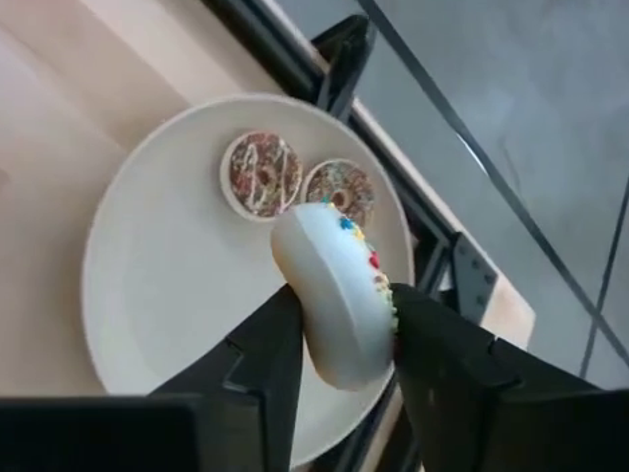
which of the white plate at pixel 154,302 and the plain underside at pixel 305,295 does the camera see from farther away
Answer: white plate
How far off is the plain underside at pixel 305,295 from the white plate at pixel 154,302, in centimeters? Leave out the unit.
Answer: 14.2
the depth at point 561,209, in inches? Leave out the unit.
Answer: 89.7
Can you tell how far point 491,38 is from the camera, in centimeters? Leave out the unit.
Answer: 197.2
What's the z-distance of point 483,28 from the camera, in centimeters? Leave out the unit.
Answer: 193.9
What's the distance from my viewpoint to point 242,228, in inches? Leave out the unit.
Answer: 9.6
